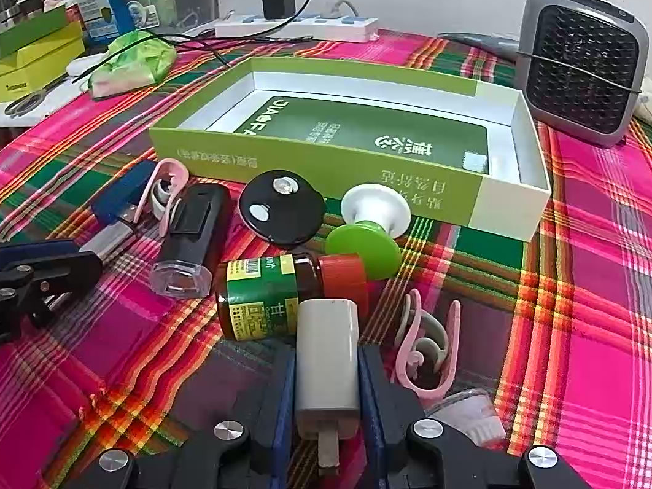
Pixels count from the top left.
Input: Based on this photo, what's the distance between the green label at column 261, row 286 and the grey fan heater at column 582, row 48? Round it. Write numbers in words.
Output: twelve inches
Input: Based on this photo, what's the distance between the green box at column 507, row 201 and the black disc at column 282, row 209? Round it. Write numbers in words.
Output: four inches
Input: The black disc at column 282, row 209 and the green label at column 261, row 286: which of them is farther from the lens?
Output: the black disc
